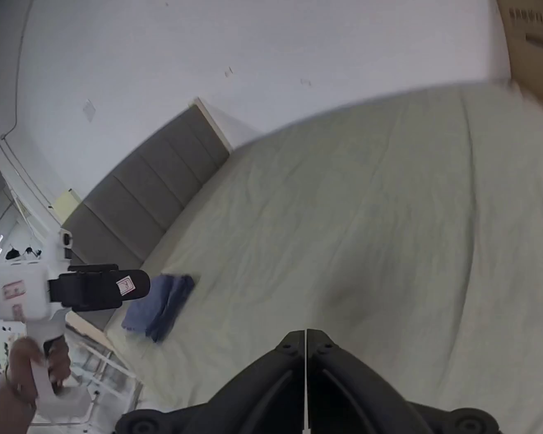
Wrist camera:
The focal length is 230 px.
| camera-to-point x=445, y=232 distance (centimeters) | 29.9 |
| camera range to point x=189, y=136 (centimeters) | 112.2 |
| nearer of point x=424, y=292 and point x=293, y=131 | point x=424, y=292 |
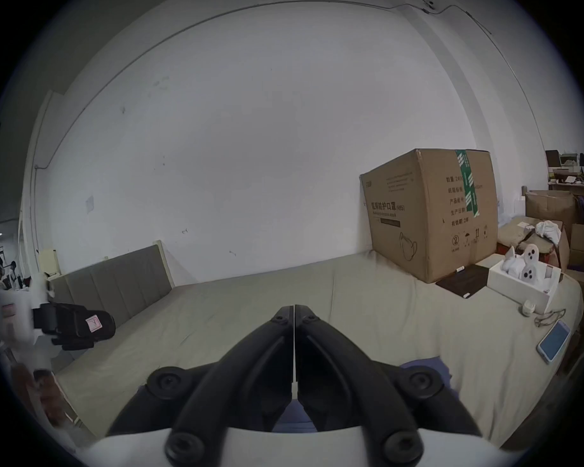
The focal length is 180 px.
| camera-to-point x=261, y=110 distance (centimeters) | 102.9 |
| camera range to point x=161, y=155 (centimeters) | 107.6 |
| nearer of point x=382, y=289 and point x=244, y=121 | point x=382, y=289 |
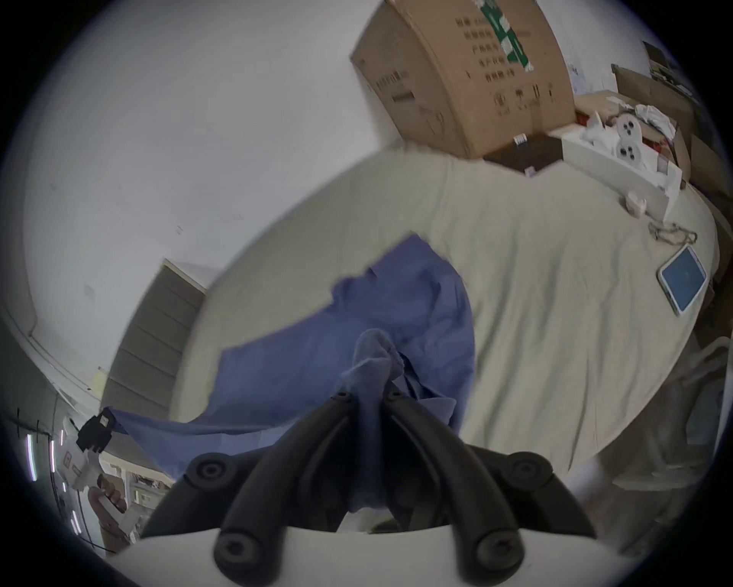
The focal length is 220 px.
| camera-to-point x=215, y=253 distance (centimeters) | 109.0 |
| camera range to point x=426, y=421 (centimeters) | 7.0 |
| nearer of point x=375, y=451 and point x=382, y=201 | point x=375, y=451 |
